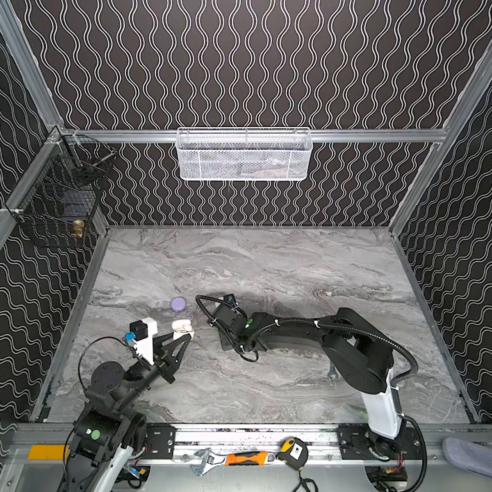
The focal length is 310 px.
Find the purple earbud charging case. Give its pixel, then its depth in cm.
(178, 304), 100.4 cm
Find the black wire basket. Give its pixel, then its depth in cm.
(57, 205), 95.8 cm
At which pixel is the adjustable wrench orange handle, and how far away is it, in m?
(211, 460), 0.733 m
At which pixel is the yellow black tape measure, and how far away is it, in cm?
(293, 452), 72.1 cm
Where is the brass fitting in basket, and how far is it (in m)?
(77, 224), 0.832 m
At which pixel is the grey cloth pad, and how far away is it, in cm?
(483, 461), 71.3 cm
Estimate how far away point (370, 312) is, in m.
0.995
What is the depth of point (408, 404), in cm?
82.2
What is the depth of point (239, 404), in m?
0.823
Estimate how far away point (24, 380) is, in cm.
82.1
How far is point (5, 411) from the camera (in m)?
0.744
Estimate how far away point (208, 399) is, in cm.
83.3
